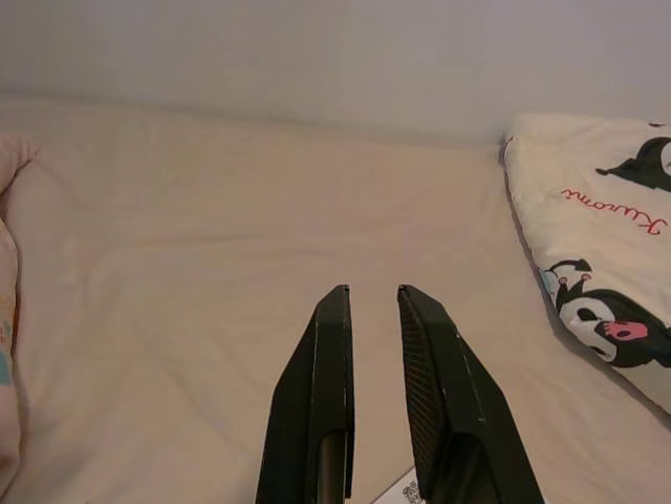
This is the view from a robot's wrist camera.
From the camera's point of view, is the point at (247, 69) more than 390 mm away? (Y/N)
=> Y
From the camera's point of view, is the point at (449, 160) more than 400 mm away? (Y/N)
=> Y
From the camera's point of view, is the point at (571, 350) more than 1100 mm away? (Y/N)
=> N
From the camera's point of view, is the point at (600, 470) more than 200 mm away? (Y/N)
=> Y
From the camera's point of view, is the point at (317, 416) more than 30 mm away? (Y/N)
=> Y
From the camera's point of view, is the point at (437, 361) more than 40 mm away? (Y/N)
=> Y
